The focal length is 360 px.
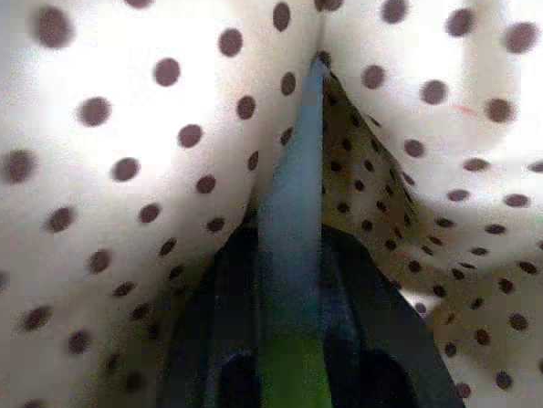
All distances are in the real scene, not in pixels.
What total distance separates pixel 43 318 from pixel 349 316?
0.053 meters

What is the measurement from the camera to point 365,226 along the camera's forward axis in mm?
114

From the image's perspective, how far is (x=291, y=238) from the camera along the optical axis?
81mm

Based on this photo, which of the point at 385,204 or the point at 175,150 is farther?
the point at 385,204

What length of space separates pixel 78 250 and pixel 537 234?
0.090 m

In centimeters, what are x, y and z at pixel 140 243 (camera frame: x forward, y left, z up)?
(6.4, 2.4, -0.7)

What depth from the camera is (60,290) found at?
60 mm

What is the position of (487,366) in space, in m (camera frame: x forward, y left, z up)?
(0.084, -0.051, -0.038)

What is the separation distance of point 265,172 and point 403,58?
0.109 feet

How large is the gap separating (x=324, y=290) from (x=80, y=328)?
0.048 metres

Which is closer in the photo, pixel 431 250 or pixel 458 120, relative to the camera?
pixel 458 120

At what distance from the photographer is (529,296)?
8.2 cm

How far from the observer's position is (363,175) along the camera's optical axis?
4.26 inches

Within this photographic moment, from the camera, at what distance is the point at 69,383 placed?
0.065 m

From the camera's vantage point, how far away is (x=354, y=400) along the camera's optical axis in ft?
0.213

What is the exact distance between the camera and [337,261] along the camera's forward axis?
7.4 centimetres

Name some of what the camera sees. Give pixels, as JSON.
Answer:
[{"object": "slim green marker", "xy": [293, 372]}]
